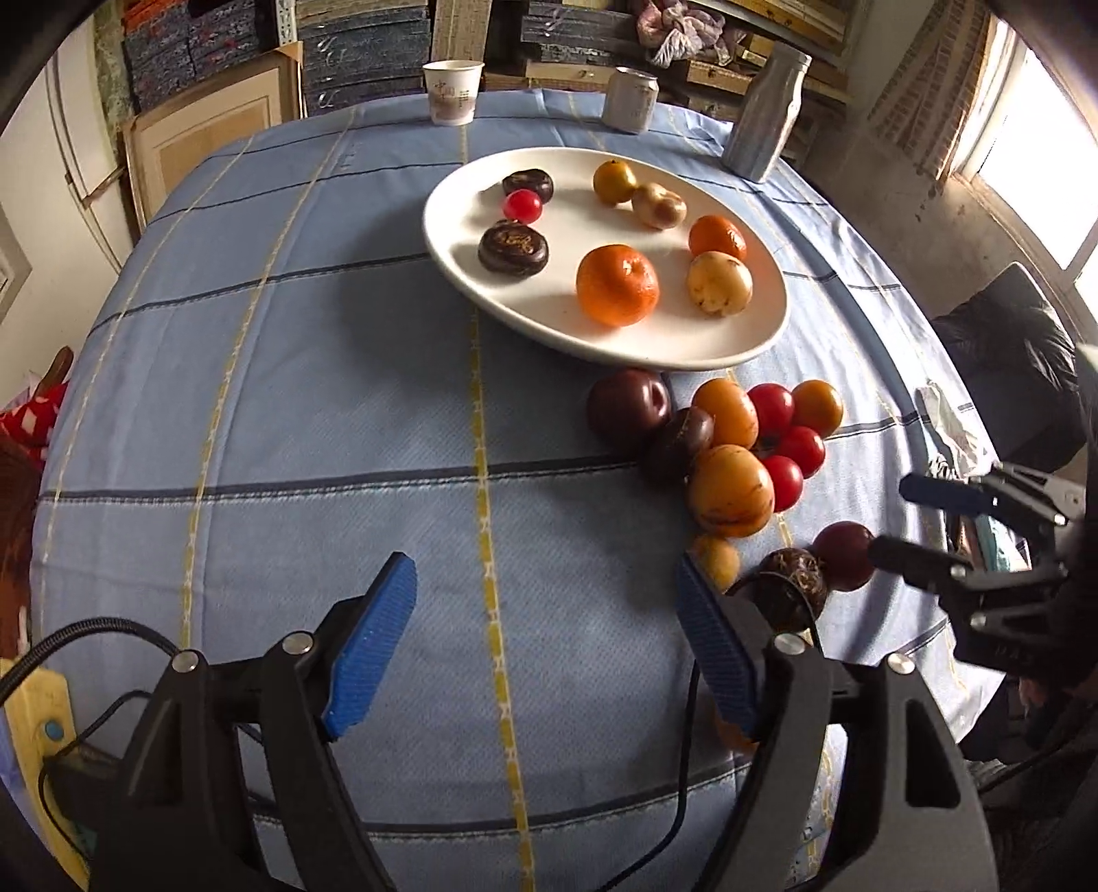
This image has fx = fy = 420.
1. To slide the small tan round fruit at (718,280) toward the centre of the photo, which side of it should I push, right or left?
Right
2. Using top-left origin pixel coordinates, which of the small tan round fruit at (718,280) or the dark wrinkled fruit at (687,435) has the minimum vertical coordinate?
The small tan round fruit
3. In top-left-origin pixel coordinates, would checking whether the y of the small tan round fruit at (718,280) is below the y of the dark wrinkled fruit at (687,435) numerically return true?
Yes
